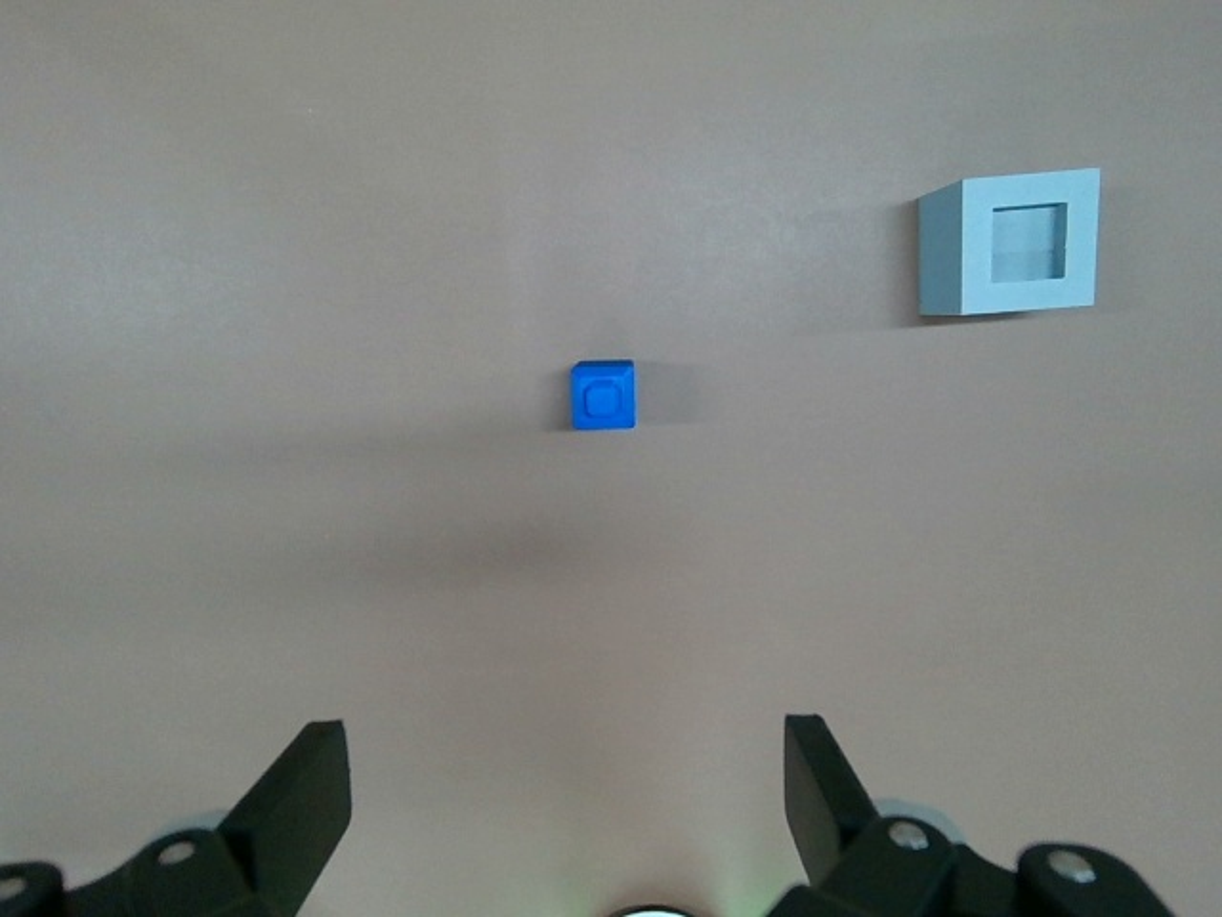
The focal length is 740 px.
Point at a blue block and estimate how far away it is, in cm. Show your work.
Location: (1007, 239)
Endpoints: (1004, 177), (1015, 310)
Span in the image = sqrt((1015 - 1004)**2 + (310 - 177)**2) = 133 px
Physical span ~ 8.9 cm
Depth = focal length * physical span / span in the image = 740 * 8.9 / 133 = 49.5 cm
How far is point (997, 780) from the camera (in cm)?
66.5
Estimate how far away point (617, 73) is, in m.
0.553
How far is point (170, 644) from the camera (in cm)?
65.9
